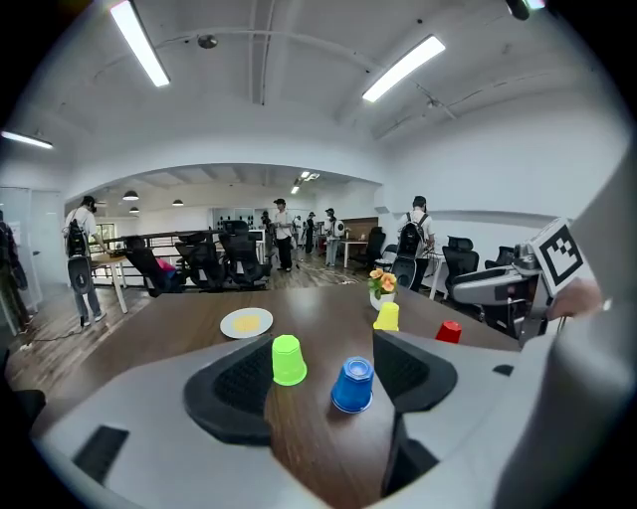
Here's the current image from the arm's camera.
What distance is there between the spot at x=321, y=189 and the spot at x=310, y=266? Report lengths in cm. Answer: ~319.9cm.
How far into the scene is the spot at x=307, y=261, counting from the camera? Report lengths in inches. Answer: ~178.2in.
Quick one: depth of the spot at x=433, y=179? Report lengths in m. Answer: ~2.014m.
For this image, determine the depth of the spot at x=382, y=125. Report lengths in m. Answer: ~2.384m.
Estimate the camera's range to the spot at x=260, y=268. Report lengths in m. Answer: ~1.862m.
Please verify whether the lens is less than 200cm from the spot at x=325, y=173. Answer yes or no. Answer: No.
